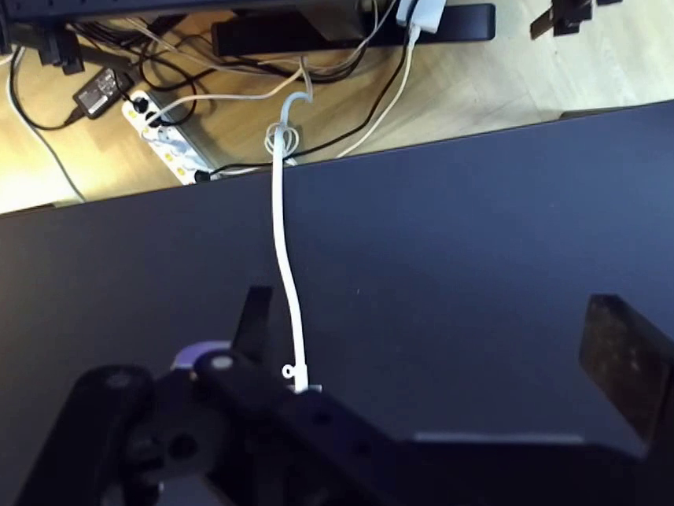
(1) From where this photo was taken, how far away is the spot at pixel (83, 134), in m? Leave out the unit.
Solution: 1.394
(2) Based on this photo, what's the distance between the spot at pixel (484, 127) and the spot at pixel (439, 459), in m? Leave out the unit.
Solution: 1.257
(3) Please report the distance between the lens and the spot at pixel (439, 459). (in m) Leave out the unit.
Solution: 0.086
